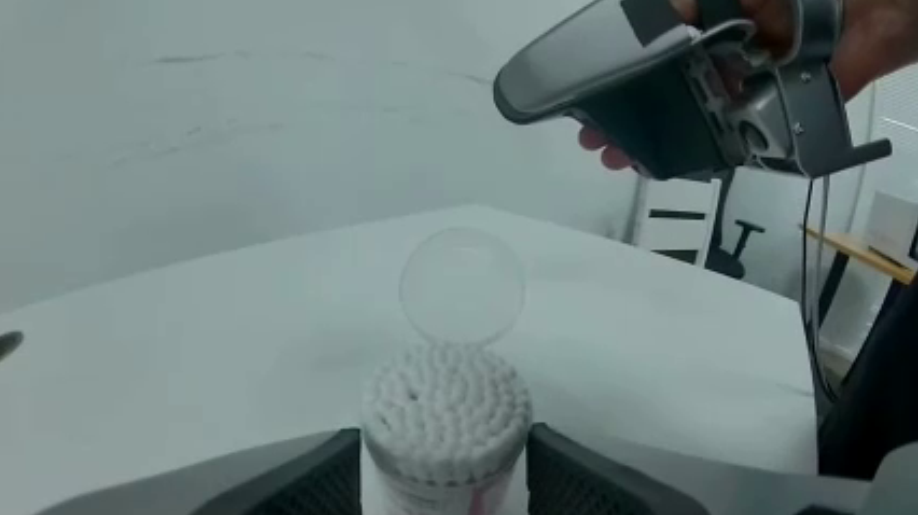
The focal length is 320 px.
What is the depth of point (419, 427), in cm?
8.1
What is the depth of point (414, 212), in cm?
83.9
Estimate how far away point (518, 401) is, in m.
0.089
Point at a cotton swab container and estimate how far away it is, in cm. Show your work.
Position in the image: (447, 410)
Opposite edges: (365, 393), (526, 393)
Size in the image = 526 - 365 = 161 px
Actual size ~ 4.7 cm
Depth = focal length * actual size / size in the image = 320 * 4.7 / 161 = 9.3 cm
